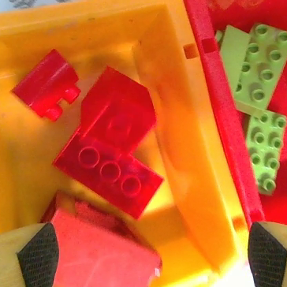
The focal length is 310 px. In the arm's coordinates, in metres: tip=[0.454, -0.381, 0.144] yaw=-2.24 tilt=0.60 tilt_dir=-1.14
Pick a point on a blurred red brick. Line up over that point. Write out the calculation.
Blurred red brick: at (101, 262)
Going straight down, the gripper lands at: (103, 193)
Gap right in the picture ≈ -0.008 m
Gap up in the picture ≈ -0.025 m
Picture right, in the arm's axes = (cos(yaw), sin(yaw)) = (cos(-2.24), sin(-2.24)) = (-0.620, -0.784)
Picture up, in the arm's axes = (-sin(yaw), cos(yaw)) = (0.784, -0.620)
Move = gap right * picture right + gap up * picture up = -0.008 * (-0.620, -0.784) + (-0.025) * (0.784, -0.620) = (-0.015, 0.022) m
New position = tip + move = (0.454, -0.381) + (-0.015, 0.022) = (0.439, -0.359) m
Length of the move = sqrt((-0.015)^2 + 0.022^2) = 0.027 m
Lined up already (within 0.02 m)? 0.027 >= 0.02, so no
